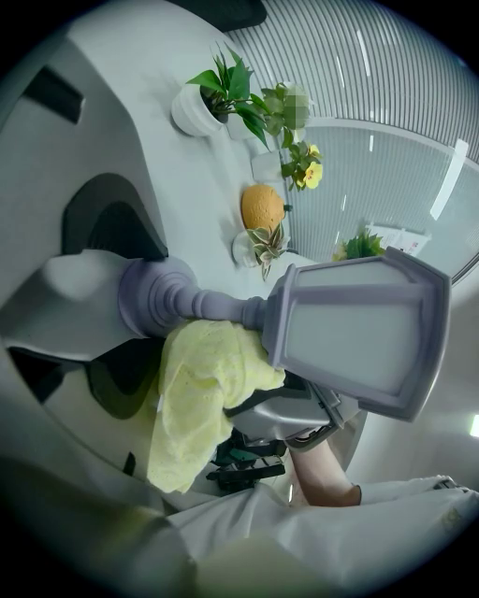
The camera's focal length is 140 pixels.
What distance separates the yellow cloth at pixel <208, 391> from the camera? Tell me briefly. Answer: About 1.9 inches.
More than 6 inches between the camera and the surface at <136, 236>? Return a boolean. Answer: false
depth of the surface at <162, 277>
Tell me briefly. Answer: Estimated at 3.8 inches.
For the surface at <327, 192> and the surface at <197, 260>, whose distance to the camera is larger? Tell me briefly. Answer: I think the surface at <327, 192>.
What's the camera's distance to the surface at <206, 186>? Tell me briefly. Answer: Roughly 5.8 inches.
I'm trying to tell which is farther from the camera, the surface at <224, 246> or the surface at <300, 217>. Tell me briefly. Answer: That would be the surface at <300, 217>.
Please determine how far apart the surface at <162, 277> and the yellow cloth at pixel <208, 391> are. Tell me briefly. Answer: roughly 3.3 inches
